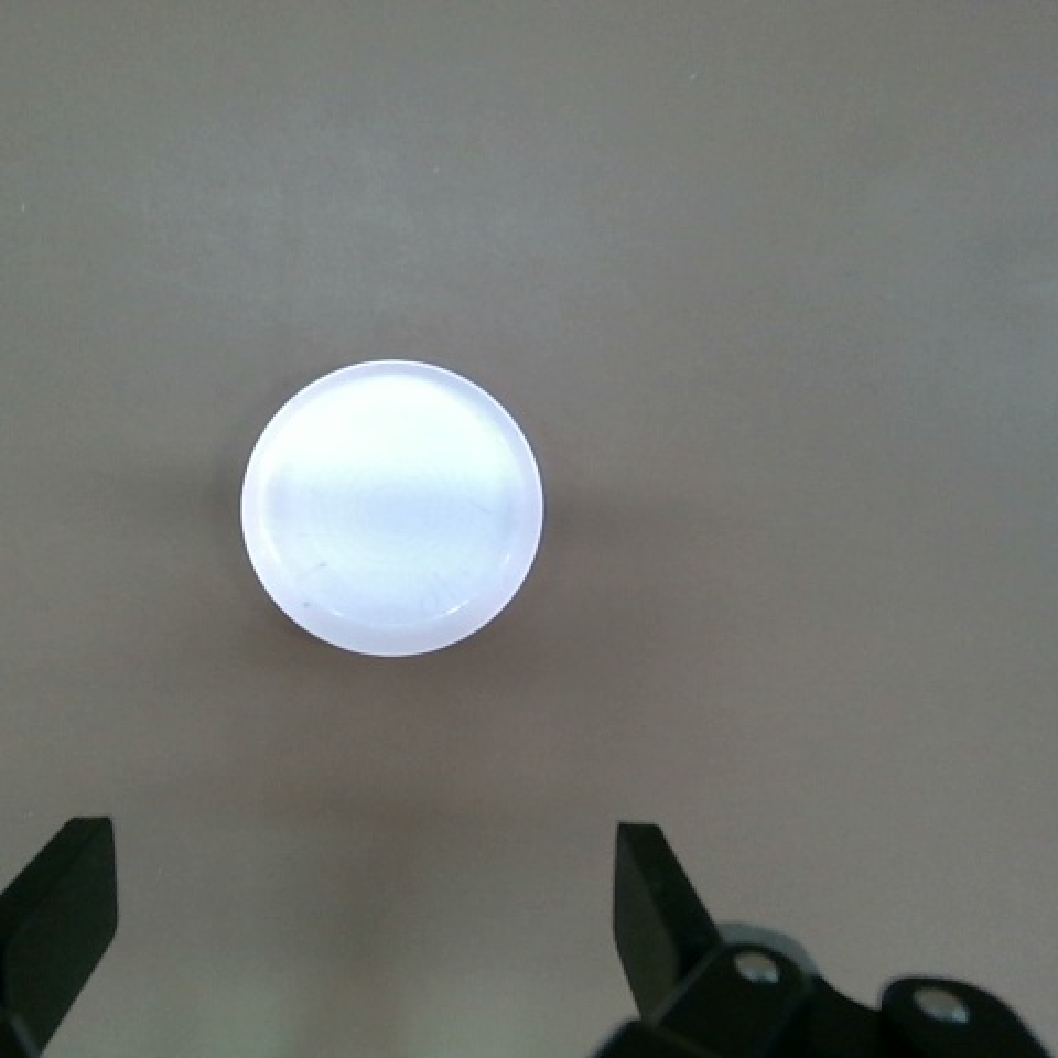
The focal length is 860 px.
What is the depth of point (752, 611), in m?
0.569
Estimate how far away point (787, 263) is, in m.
0.523
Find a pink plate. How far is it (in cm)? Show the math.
Location: (389, 505)
Endpoints: (241, 508), (543, 508)
Apparent size = 543 − 241 = 302 px
True size ≈ 18.5 cm
Depth = focal length × true size / apparent size = 860 × 18.5 / 302 = 52.7 cm
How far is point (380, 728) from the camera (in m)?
0.572
